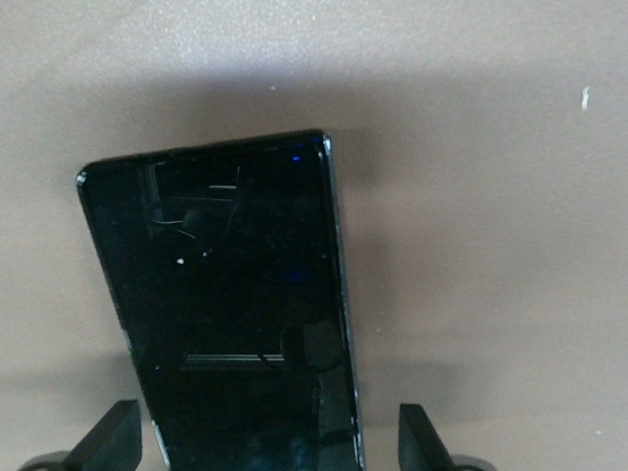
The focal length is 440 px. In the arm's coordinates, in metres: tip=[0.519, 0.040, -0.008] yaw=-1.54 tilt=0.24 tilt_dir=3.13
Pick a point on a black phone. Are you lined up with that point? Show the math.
Black phone: pixel (232, 320)
Where the gripper would land: (274, 413)
Gap right in the picture ~ -0.011 m
Gap up in the picture ~ 0.046 m
Picture right, in the arm's axes = (cos(yaw), sin(yaw)) = (cos(-1.54), sin(-1.54)) = (0.031, -1.000)
Picture up, in the arm's axes = (-sin(yaw), cos(yaw)) = (1.000, 0.031)
Move = gap right * picture right + gap up * picture up = -0.011 * (0.031, -1.000) + 0.046 * (1.000, 0.031) = (0.046, 0.012) m
New position = tip + move = (0.519, 0.040) + (0.046, 0.012) = (0.565, 0.052) m
Distance to move = sqrt(0.046**2 + 0.012**2) = 0.048 m
Lined up (within 0.02 m)? 0.048 >= 0.02, so no
